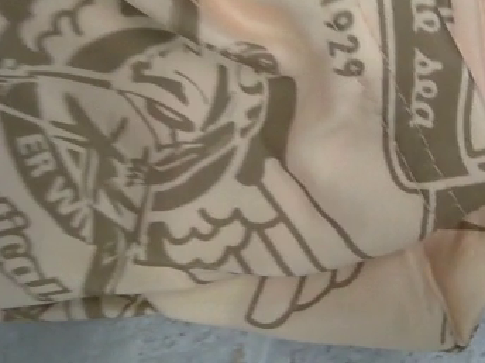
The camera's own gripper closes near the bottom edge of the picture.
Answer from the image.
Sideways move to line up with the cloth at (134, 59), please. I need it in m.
The lateral shift required before the jaws line up with the cloth at (134, 59) is 0.033 metres to the left.
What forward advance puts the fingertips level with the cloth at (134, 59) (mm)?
For the fingertips to be even with the cloth at (134, 59), the arm must advance 74 millimetres.
